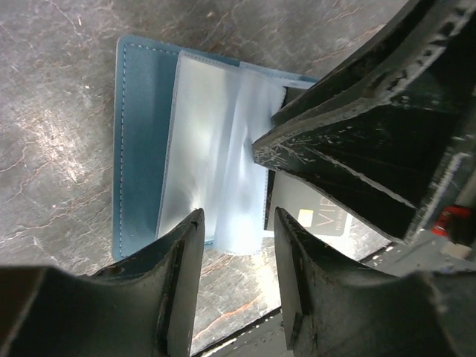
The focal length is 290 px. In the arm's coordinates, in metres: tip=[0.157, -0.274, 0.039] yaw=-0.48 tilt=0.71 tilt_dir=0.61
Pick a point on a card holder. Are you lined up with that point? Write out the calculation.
Card holder: at (146, 65)
Where the gripper would land if lowered vertically: (230, 209)
Error right in the image ~ -0.037 m
Error up in the image ~ 0.075 m
Image right, in the arm's axes = (cos(yaw), sin(yaw)) = (cos(-0.48), sin(-0.48)) = (0.887, -0.462)
Image up, in the arm's axes = (-sin(yaw), cos(yaw)) = (0.462, 0.887)
Move = error right * image right + error up * image up = -0.037 * (0.887, -0.462) + 0.075 * (0.462, 0.887) = (0.002, 0.084) m
Target = tip + move = (0.157, -0.274) + (0.002, 0.084) = (0.159, -0.190) m
Distance to move = sqrt(0.002**2 + 0.084**2) = 0.084 m
Lined up (within 0.02 m)? 0.084 >= 0.02, so no
